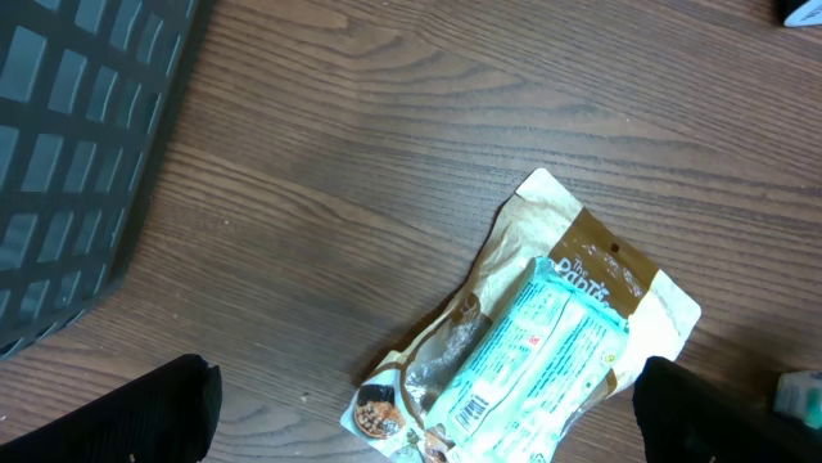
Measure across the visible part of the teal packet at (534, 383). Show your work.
True span ≈ 6.9 cm
Edge pixels: (478, 345), (576, 412)
Span in the image = √((576 − 478)² + (412 − 345)²) = 119 px
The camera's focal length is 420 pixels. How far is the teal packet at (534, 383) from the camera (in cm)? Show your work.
Distance = focal length × true span / span in the image = 420 × 6.9 / 119 = 24.4 cm
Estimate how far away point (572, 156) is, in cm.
29.8
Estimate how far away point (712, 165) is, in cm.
30.0
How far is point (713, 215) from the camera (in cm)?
30.3
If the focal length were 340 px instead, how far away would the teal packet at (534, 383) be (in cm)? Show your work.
Distance = focal length × true span / span in the image = 340 × 6.9 / 119 = 19.7 cm
